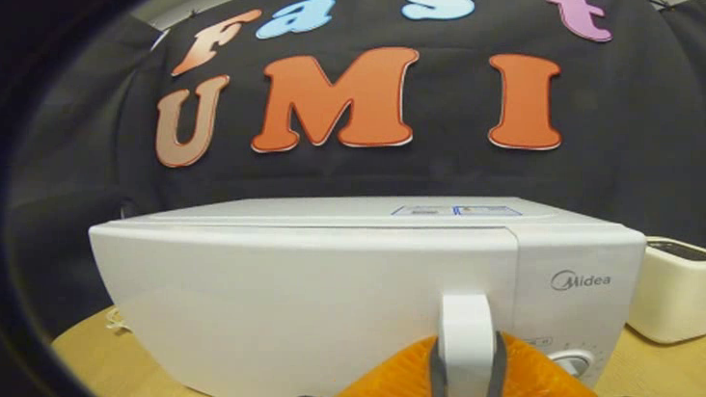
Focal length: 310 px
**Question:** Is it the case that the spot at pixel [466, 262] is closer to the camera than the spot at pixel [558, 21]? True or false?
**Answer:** true

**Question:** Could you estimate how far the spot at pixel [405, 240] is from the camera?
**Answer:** 5.2 in

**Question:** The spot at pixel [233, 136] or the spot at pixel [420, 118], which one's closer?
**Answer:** the spot at pixel [420, 118]

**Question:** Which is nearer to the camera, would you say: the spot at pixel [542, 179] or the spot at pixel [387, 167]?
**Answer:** the spot at pixel [542, 179]

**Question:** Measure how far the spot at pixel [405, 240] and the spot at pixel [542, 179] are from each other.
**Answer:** 18.1 in

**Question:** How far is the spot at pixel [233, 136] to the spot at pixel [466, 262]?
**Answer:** 29.5 in

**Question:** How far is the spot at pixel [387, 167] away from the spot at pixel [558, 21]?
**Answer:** 20.6 in

